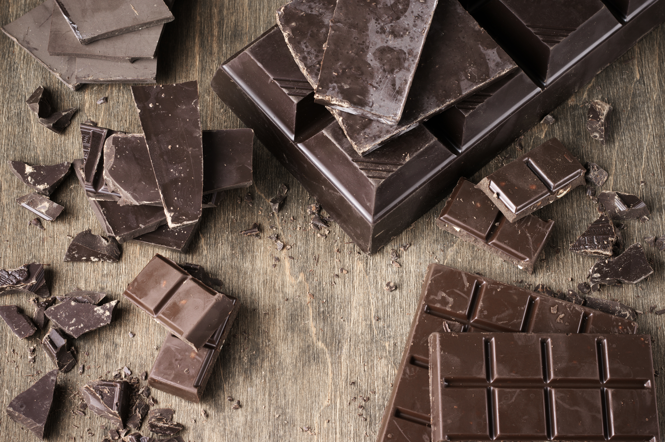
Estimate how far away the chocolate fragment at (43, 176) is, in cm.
55.4
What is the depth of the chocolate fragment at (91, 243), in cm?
54.6
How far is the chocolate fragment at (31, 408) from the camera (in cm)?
48.1
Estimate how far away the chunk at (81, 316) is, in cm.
53.1
